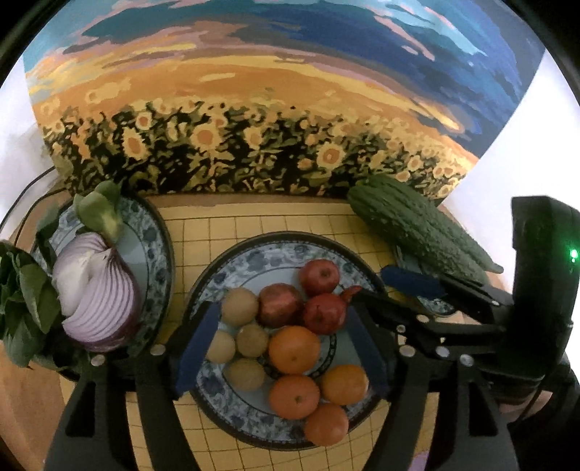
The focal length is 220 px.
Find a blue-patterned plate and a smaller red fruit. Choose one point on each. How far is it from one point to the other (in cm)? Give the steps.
Blue-patterned plate: pixel (262, 260), depth ≈ 17.9 cm
Smaller red fruit: pixel (319, 277), depth ≈ 16.0 cm
Difference across the image ≈ 4.4 cm
Depth difference = 17.9 − 16.0 = 1.9 cm
Distance = √(difference across the image² + depth difference²) = √(4.4² + 1.9²) = 4.8 cm
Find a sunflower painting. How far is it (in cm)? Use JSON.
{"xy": [149, 95], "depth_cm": 10.8}
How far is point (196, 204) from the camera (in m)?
0.199
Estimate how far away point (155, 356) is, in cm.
6.7
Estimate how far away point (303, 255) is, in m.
0.189
